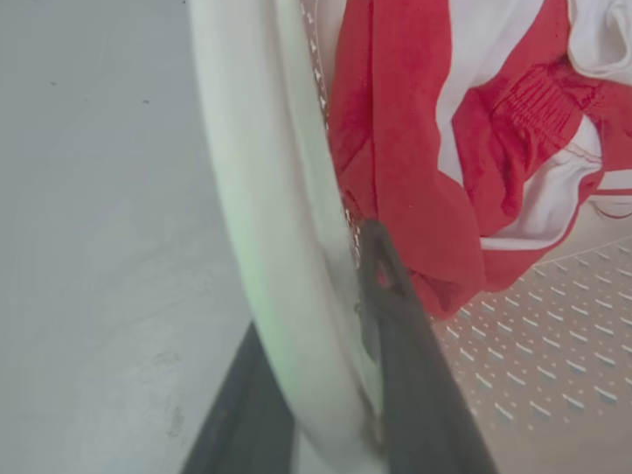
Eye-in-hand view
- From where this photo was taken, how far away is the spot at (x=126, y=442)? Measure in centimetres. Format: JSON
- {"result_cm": 28.6}
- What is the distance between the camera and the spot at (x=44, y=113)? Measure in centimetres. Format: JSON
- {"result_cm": 23.9}
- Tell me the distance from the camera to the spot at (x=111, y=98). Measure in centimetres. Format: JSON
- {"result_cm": 23.7}
